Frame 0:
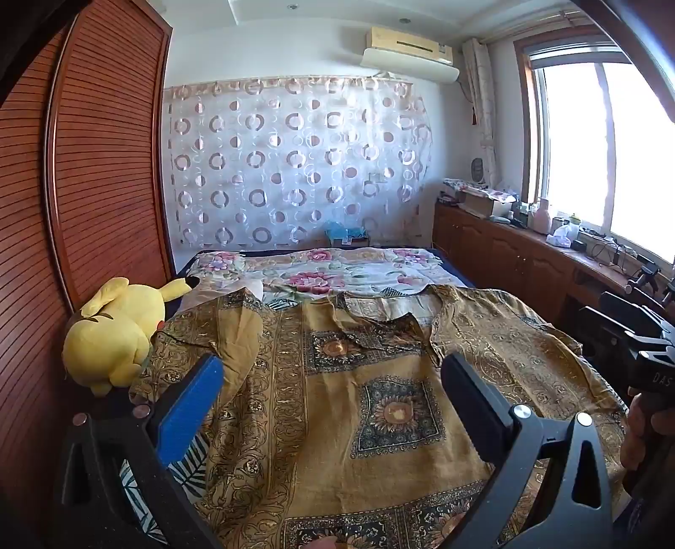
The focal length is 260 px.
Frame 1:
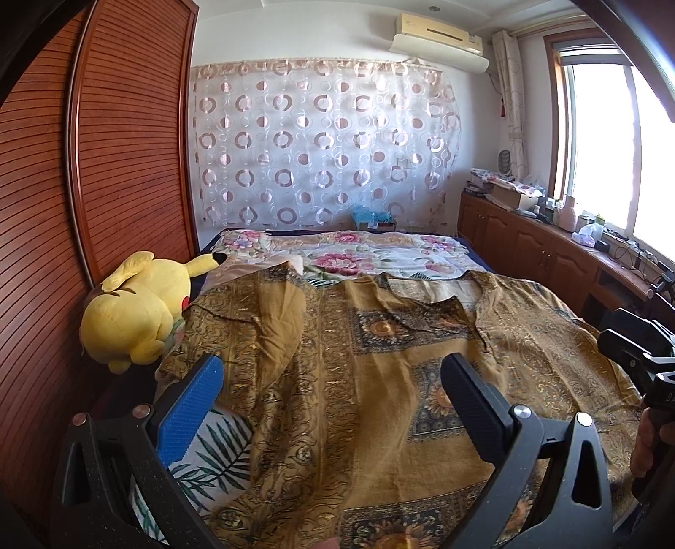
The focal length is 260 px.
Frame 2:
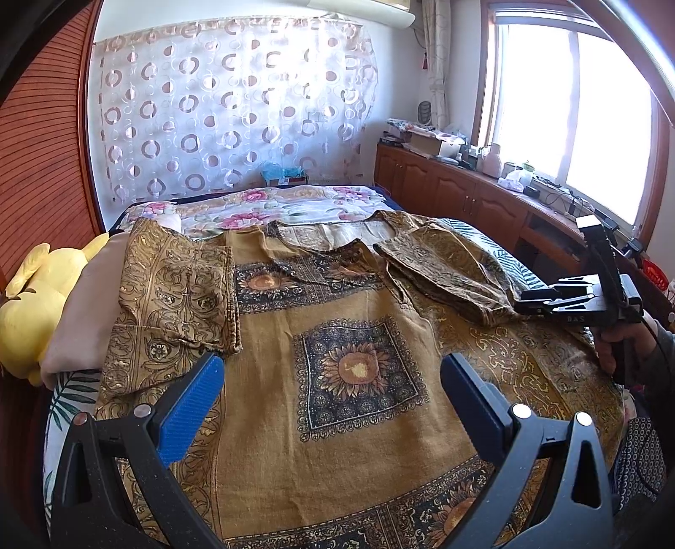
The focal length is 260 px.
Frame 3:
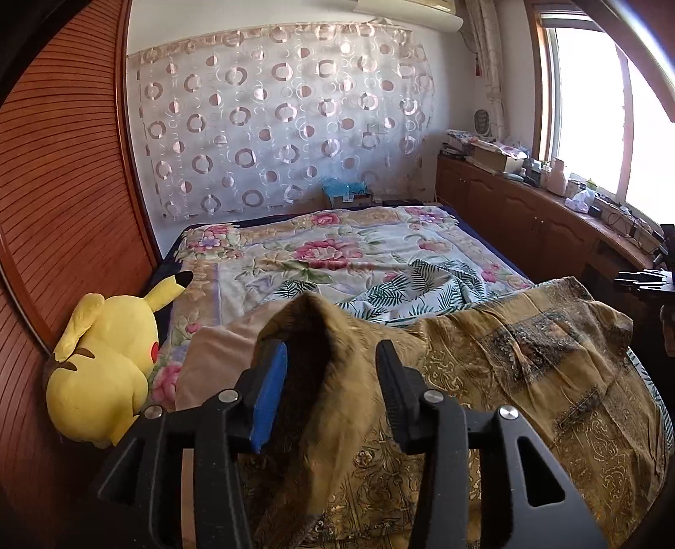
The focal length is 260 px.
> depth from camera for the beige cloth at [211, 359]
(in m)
0.24 metres
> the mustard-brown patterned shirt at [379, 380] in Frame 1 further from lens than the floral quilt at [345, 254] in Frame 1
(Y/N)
N
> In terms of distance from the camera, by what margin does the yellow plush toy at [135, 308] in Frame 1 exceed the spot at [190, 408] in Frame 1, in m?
0.39 metres
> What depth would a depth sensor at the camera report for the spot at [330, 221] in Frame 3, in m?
1.25 metres
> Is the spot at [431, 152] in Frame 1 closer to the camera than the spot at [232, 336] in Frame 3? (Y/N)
N
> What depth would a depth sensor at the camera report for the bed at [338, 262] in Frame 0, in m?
1.40 metres
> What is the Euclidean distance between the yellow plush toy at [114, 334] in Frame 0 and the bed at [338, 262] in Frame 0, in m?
1.13 metres
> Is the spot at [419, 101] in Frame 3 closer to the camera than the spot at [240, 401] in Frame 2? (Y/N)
N
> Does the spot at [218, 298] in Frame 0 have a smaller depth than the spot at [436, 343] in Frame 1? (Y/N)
N
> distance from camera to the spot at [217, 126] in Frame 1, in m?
1.65 metres
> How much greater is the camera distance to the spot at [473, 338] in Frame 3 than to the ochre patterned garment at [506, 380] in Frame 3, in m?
0.05 metres
